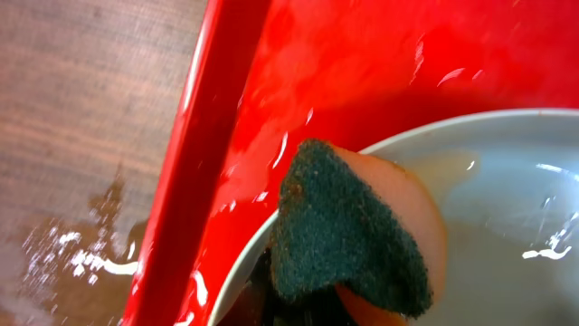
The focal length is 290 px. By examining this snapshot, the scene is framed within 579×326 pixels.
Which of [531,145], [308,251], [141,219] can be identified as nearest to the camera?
[308,251]

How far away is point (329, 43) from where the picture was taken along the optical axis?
98 mm

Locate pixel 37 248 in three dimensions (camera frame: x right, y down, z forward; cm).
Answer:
(-9.8, 3.3, 11.2)

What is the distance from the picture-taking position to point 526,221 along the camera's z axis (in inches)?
3.72

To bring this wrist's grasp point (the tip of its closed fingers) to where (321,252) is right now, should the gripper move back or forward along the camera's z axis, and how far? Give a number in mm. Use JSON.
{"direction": "back", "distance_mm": 27}

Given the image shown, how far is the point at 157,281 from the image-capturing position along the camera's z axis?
0.321 feet

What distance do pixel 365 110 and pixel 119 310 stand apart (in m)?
0.120

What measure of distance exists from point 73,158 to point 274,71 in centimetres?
8.1

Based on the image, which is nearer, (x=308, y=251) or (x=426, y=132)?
(x=308, y=251)

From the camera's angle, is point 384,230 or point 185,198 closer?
point 384,230

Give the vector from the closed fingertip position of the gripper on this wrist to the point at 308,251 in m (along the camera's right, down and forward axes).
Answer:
(0.005, -0.014, -0.027)

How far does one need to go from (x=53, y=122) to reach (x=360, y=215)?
114 mm

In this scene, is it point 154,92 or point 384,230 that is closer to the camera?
point 384,230

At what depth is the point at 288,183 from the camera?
7.2cm

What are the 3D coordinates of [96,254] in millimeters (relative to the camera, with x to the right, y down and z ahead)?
(-74, 34, 111)

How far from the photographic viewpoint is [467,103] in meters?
0.098

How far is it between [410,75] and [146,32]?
0.093m

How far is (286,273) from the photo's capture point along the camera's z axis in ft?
0.224

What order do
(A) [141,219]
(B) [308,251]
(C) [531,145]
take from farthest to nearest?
(A) [141,219] → (C) [531,145] → (B) [308,251]

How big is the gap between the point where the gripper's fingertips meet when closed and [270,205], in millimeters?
22

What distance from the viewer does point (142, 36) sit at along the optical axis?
0.103m

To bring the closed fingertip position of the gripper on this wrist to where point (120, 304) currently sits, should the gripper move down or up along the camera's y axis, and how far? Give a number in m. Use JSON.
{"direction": "down", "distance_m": 0.021}

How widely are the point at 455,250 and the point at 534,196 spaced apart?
0.030m

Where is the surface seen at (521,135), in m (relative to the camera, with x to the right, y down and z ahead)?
(0.070, -0.009, 0.088)

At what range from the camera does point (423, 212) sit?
0.285ft

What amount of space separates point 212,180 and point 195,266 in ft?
0.109

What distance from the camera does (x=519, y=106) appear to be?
9.7 centimetres
